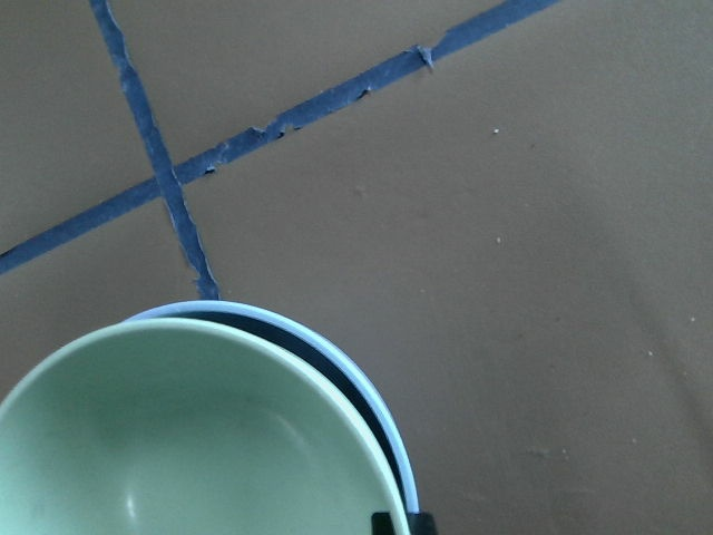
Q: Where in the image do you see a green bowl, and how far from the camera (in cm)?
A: x=168, y=447, 19.1 cm
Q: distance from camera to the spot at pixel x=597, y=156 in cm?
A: 19.9
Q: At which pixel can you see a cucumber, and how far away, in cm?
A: no cucumber in this image
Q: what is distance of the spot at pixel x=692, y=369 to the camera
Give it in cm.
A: 19.1
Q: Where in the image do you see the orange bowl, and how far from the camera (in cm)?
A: no orange bowl in this image
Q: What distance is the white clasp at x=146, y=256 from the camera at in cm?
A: white clasp not found
